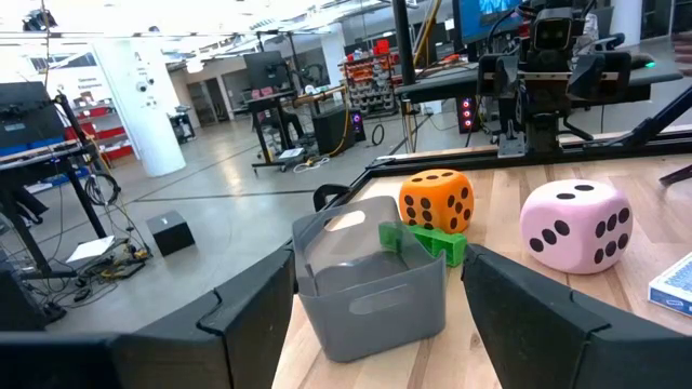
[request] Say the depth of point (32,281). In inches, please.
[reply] approx. 117 inches
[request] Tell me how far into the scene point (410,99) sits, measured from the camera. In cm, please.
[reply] approx. 130 centimetres
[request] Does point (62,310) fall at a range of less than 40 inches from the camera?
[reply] no
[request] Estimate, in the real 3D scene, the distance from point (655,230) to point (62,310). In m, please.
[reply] approx. 3.21 metres
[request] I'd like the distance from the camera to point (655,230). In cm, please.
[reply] approx. 40 centimetres
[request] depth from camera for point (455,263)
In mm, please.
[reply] approx. 425 millimetres
